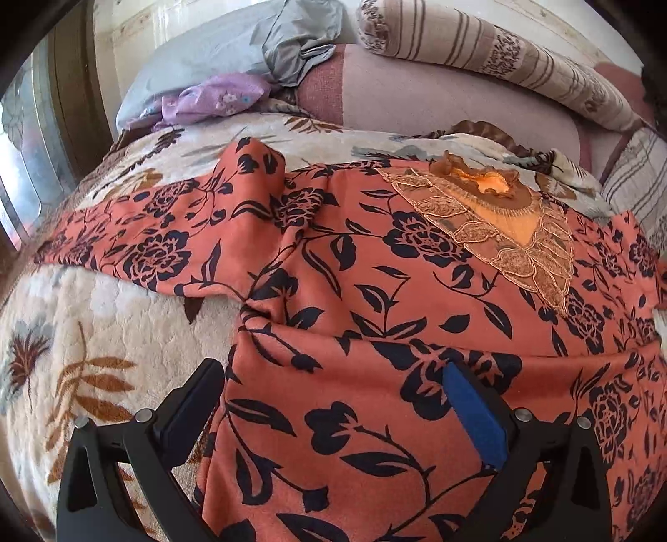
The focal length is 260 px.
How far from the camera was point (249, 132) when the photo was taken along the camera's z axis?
313mm

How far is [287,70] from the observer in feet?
1.316

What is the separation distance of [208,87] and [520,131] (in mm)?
656

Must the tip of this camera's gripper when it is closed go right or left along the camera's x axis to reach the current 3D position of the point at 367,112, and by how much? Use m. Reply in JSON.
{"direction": "right", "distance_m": 0.072}

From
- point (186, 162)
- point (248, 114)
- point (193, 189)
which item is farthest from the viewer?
point (248, 114)

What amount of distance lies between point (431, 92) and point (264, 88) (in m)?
0.338

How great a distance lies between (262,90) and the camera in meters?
0.387

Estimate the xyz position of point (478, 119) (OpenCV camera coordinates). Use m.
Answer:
(0.302, -0.346, 0.384)

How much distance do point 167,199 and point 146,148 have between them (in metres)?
0.328

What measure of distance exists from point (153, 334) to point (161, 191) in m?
0.177

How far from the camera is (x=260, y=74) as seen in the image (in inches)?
14.62

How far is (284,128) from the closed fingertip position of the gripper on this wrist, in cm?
33.1

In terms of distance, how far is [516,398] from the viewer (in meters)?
0.106

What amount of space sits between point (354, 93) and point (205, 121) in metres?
0.310

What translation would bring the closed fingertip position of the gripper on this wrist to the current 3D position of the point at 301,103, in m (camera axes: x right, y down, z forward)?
(-0.066, -0.428, 0.319)

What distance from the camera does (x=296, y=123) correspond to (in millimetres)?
341

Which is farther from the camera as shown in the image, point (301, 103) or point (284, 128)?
point (301, 103)

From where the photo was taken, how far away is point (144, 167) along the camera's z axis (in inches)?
11.25

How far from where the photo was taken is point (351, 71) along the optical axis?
0.391 m

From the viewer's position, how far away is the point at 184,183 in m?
0.216

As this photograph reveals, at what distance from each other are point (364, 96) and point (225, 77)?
0.288 meters

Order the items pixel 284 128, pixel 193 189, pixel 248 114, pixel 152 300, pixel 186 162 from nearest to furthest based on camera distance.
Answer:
1. pixel 152 300
2. pixel 193 189
3. pixel 186 162
4. pixel 284 128
5. pixel 248 114

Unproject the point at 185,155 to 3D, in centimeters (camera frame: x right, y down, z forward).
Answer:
(-20.5, -18.1, 28.1)

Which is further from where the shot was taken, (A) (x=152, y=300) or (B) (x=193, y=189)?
(B) (x=193, y=189)

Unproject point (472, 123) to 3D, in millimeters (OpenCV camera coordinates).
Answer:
(276, -320, 376)

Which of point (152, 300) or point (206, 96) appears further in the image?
point (206, 96)
